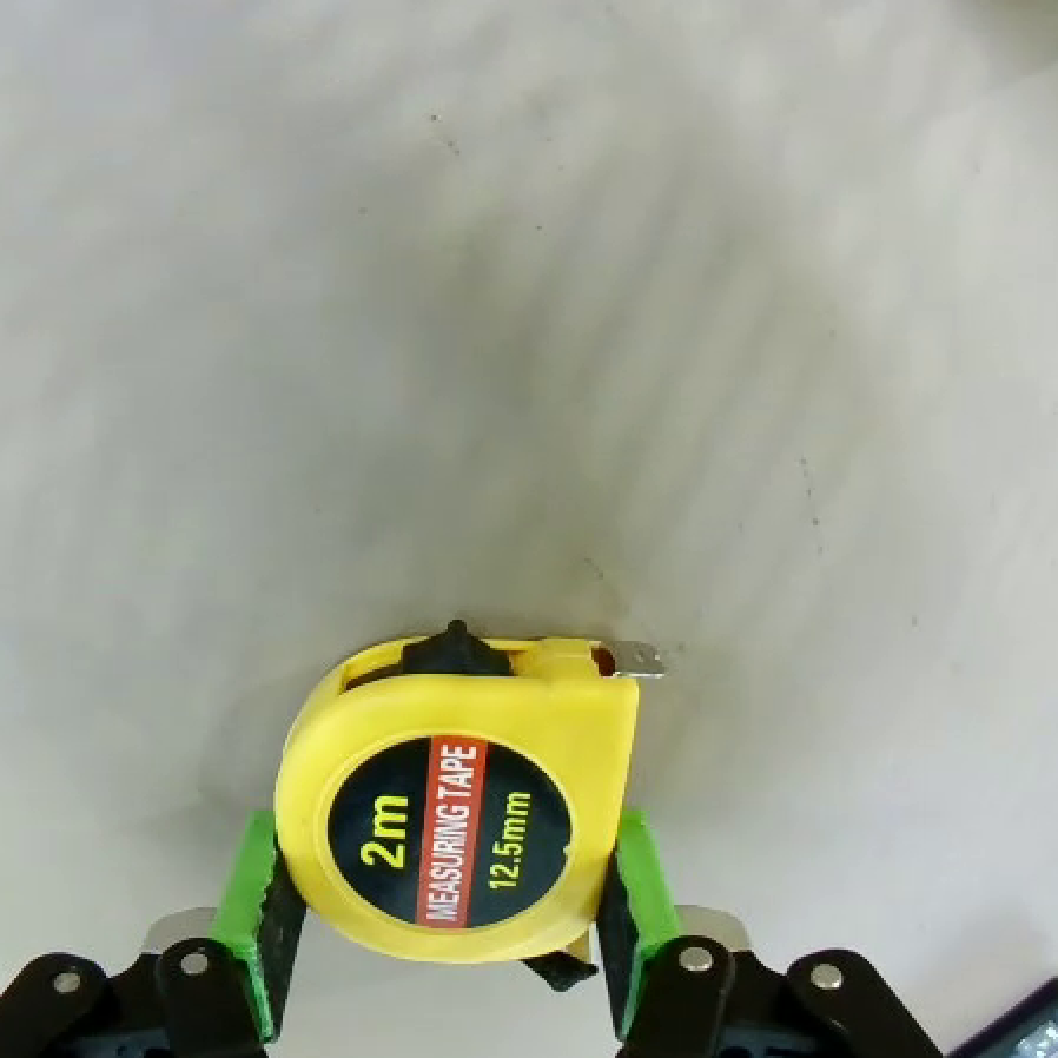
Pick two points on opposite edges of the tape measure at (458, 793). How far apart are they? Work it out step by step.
Real size ≈ 5.0 cm
Opposite edges: (281, 772), (618, 812)
Size in pixels = √((618 − 281)² + (812 − 772)²) = 339 px
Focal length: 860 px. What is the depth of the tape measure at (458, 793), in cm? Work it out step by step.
Distance from the camera = focal length × real size ÷ size in pixels = 860 × 5.0 ÷ 339 = 12.7 cm
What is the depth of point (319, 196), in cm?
11.4
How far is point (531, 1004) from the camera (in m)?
0.184
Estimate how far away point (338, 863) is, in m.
0.125
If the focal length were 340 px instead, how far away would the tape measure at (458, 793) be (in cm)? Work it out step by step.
Distance from the camera = focal length × real size ÷ size in pixels = 340 × 5.0 ÷ 339 = 5.0 cm
